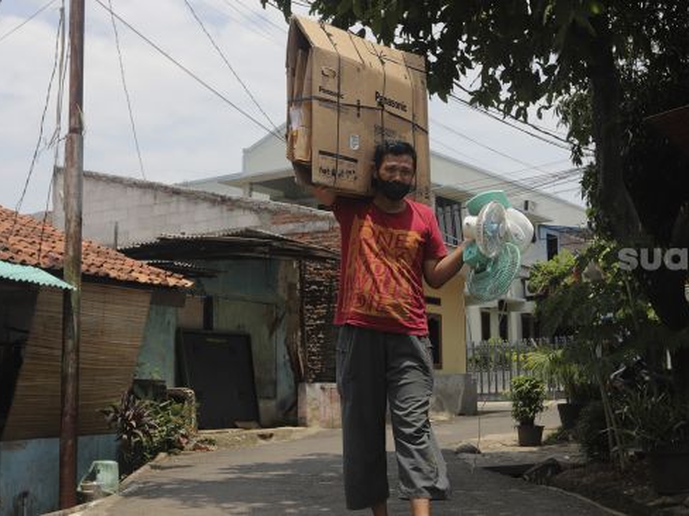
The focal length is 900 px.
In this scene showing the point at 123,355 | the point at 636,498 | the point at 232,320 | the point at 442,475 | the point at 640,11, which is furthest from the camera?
the point at 232,320

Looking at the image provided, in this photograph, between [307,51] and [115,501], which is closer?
[307,51]

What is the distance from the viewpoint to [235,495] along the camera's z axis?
23.8 feet

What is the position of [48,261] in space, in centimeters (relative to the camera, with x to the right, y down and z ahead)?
(-349, 4, 1076)

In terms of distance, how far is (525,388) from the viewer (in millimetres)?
12647

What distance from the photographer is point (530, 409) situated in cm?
1252

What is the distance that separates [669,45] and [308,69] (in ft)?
18.9

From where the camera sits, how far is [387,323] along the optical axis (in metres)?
3.77

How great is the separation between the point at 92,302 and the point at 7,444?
2.00 metres

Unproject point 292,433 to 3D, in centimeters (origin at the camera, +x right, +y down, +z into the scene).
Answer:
(-89, 303, 1550)

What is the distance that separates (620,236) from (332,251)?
27.4 feet

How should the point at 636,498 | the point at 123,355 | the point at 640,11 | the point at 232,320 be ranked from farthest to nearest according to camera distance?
the point at 232,320
the point at 123,355
the point at 640,11
the point at 636,498

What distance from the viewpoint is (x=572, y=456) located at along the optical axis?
10236 millimetres

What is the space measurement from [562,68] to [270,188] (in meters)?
19.9

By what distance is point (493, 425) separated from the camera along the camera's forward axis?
1712cm

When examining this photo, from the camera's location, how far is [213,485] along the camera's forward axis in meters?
8.04

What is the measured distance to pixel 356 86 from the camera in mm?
4052

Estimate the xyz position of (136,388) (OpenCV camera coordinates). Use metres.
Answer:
(-2.94, 1.85, 12.84)

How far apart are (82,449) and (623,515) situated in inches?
307

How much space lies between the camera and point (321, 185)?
3.83 metres

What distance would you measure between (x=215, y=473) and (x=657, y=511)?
4.76 meters

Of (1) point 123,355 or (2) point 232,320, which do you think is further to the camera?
(2) point 232,320
